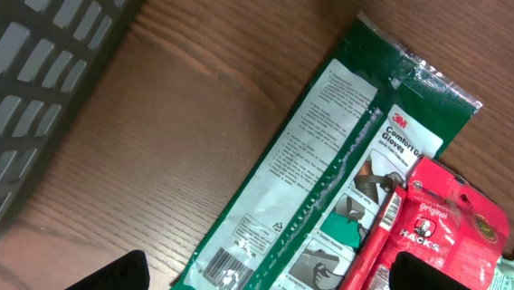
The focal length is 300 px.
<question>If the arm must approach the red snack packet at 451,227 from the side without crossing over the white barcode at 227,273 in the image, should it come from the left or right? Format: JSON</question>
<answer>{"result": "right"}</answer>
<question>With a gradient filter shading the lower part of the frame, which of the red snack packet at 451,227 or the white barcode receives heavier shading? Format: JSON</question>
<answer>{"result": "the white barcode"}</answer>
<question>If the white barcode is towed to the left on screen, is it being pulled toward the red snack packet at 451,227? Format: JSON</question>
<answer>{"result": "no"}</answer>
